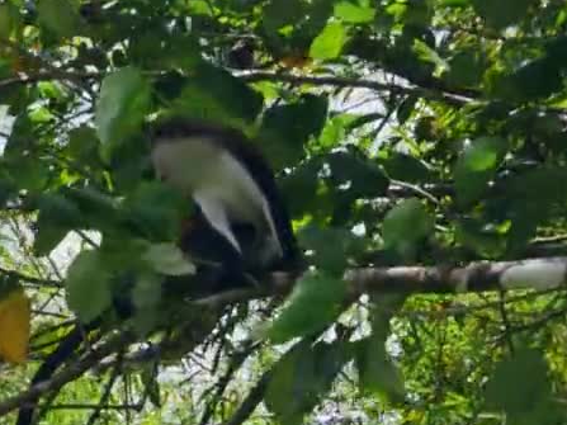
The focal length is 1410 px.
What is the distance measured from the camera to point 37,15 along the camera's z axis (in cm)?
243

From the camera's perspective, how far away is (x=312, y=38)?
2589 millimetres

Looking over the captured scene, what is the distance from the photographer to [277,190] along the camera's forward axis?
114 inches

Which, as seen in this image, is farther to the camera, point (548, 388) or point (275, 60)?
point (275, 60)

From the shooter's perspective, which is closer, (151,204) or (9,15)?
(151,204)

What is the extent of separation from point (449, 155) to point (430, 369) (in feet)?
2.96

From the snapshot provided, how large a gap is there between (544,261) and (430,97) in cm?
90

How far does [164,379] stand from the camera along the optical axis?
14.4 feet

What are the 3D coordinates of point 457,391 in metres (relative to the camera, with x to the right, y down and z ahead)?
(0.45, 0.46, 3.67)

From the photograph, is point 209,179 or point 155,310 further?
point 209,179

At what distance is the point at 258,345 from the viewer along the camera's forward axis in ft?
8.59

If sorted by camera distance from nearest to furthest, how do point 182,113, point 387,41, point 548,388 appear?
1. point 548,388
2. point 182,113
3. point 387,41

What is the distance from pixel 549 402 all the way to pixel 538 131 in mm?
873

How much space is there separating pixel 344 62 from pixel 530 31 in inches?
16.9

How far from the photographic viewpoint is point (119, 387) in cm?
395

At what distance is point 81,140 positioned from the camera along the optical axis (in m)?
2.03

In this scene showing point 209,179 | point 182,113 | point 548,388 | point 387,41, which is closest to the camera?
point 548,388

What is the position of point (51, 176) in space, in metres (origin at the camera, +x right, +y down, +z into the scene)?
(-0.34, -0.05, 2.05)

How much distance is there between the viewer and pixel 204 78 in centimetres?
218

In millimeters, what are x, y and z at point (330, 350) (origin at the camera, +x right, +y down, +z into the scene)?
(59, 175, 1785)

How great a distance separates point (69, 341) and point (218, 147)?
118cm

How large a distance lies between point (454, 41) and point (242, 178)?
2.61ft

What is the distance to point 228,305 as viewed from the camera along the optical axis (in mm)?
2387
